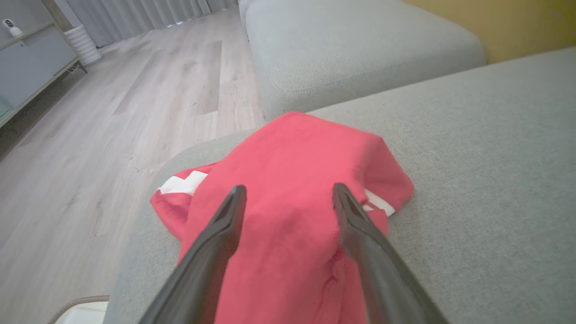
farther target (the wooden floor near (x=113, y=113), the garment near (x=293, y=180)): the wooden floor
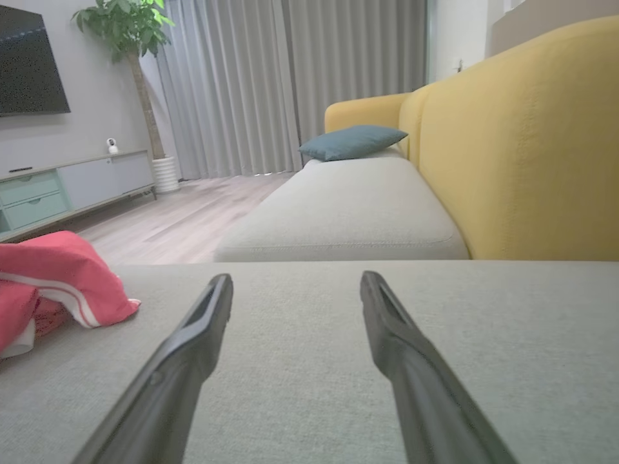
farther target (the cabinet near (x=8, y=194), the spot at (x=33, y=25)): the spot at (x=33, y=25)
